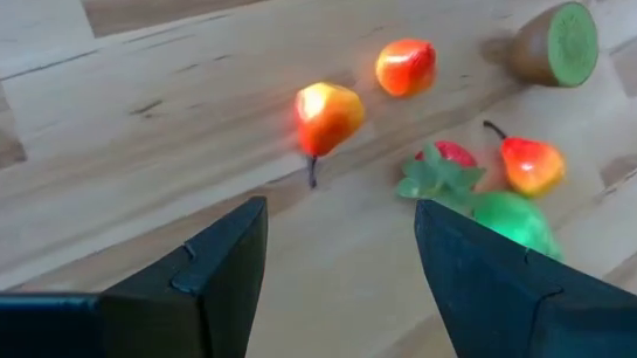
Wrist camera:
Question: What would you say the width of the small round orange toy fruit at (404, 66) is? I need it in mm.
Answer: A gripper closing on the small round orange toy fruit at (404, 66) needs an opening of about 29 mm.

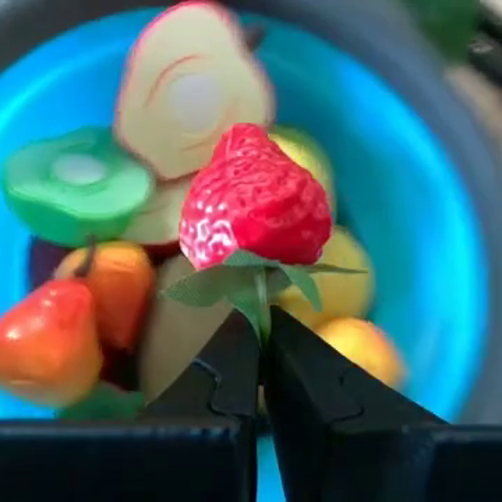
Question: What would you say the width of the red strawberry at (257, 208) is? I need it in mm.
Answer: A gripper closing on the red strawberry at (257, 208) needs an opening of about 32 mm.

